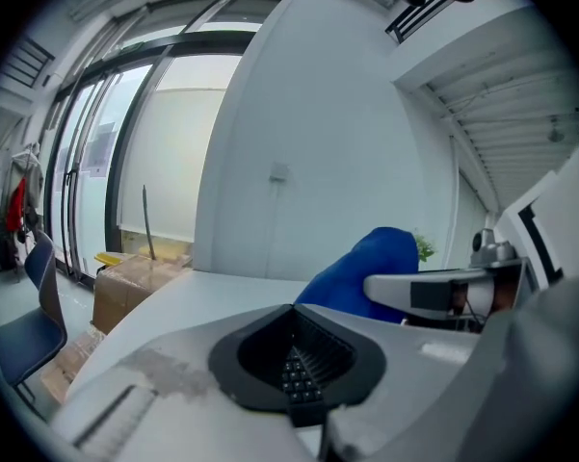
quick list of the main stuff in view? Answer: white table, blue fabric-like item, chair, cardboard box, glass doors, gripper parts
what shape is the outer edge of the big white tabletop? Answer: curved, rounded
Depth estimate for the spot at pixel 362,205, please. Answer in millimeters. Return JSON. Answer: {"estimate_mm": 810}
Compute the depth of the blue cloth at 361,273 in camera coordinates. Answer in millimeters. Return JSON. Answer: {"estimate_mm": 126}
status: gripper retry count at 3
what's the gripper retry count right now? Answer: 3 retries
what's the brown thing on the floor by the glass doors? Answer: It's a cardboard box.
